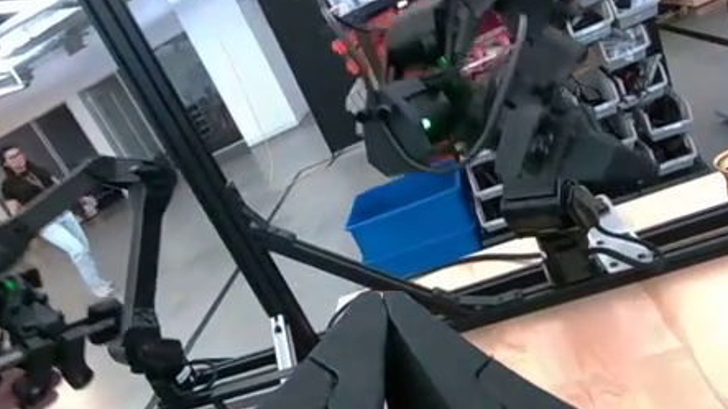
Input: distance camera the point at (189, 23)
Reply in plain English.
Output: It's about 198.3 in away.
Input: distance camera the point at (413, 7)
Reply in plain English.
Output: It's about 19.0 in away.
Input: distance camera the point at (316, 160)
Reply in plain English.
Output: It's about 202.2 in away.
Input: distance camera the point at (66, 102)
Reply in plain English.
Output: It's about 197.5 in away.
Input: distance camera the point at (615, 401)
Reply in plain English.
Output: It's about 19.7 in away.
